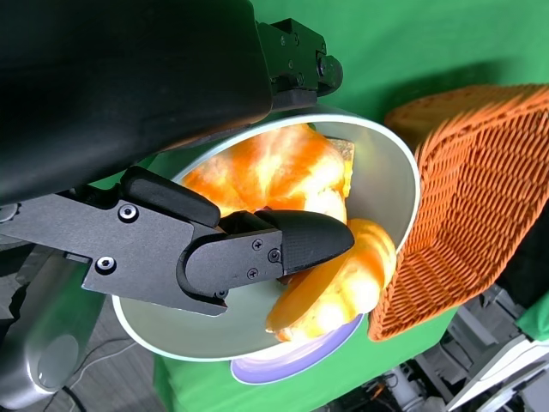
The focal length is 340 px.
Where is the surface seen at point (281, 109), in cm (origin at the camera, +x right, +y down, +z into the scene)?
(0.0, -4.2, 14.6)

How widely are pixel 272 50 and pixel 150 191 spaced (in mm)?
73

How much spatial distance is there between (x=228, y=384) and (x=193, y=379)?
0.072 m

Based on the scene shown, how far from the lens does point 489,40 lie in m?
0.298

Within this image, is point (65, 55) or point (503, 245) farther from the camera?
point (503, 245)

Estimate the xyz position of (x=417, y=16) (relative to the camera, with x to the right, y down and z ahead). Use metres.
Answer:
(0.104, -0.145, 0.253)

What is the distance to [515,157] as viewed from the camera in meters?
0.336

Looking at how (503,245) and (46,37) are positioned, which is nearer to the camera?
(46,37)

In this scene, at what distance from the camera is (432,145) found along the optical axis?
0.217m

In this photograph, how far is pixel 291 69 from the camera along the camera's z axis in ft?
0.463

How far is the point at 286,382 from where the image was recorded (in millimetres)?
586

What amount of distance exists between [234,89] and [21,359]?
41.4 centimetres

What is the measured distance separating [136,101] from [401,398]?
3301mm

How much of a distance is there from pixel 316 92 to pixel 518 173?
292 millimetres

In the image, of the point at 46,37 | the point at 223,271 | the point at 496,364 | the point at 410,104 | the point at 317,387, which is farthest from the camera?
the point at 496,364

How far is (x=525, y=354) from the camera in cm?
127.5

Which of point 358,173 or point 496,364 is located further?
point 496,364

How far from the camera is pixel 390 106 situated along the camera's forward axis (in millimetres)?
297

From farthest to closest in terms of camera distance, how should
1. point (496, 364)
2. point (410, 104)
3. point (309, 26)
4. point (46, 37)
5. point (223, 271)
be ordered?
point (496, 364) → point (410, 104) → point (309, 26) → point (223, 271) → point (46, 37)

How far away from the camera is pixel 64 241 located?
3.56 inches

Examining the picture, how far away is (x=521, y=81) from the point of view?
0.351m

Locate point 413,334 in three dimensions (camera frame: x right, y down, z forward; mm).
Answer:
(284, 273, 718)

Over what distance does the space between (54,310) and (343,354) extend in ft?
1.538
